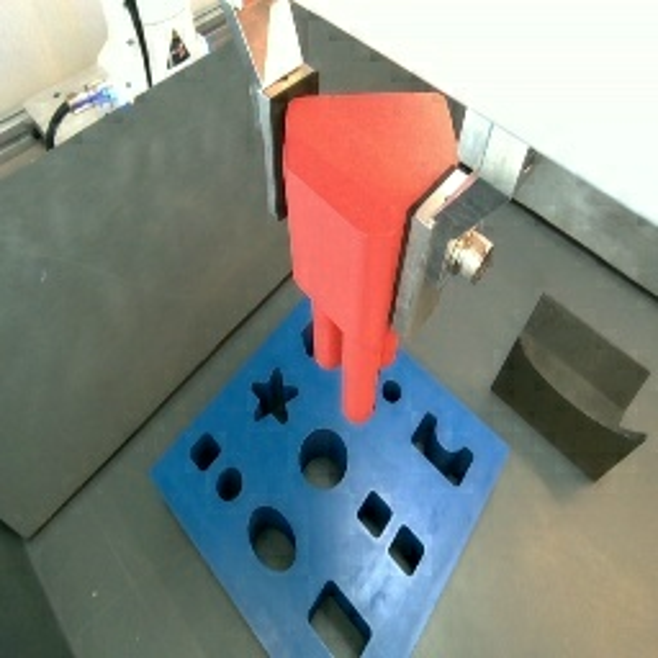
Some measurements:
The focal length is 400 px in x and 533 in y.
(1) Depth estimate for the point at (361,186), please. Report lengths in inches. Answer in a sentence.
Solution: The point at (361,186) appears at a camera distance of 4.6 in.
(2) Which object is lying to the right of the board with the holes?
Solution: A dark block with a curved cutout
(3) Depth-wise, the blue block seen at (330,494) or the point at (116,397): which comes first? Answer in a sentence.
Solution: Comparing the blue block seen at (330,494) with the point at (116,397), the nearer to the camera is the blue block seen at (330,494).
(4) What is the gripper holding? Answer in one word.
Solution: Block
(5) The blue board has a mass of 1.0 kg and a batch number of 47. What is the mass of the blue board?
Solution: 1.0 kg
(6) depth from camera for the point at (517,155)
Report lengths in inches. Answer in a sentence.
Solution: The estimated depth of the point at (517,155) from the camera is 3.5 in.
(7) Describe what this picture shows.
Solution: A gripper holds a red block with round pegs above a blue board with variously shaped holes, with a dark curved-sided block lying nearby on a grey surface.
